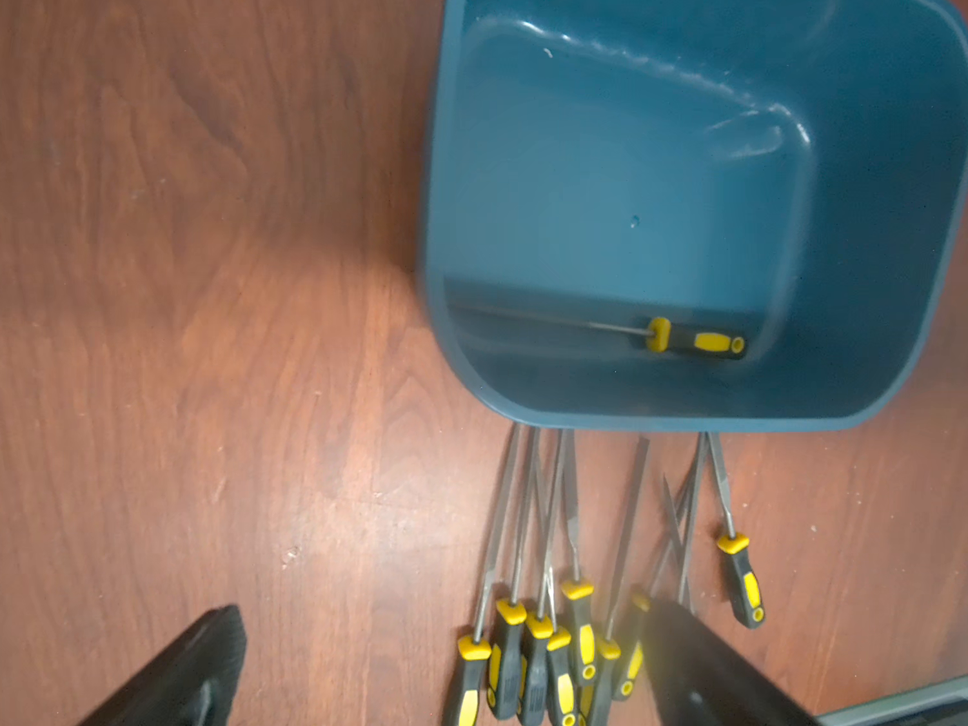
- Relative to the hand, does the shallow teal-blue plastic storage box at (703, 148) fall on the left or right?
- right
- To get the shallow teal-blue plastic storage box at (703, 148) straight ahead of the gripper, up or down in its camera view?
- up
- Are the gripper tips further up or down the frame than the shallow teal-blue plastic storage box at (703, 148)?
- down
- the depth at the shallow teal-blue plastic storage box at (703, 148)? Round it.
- 9 in
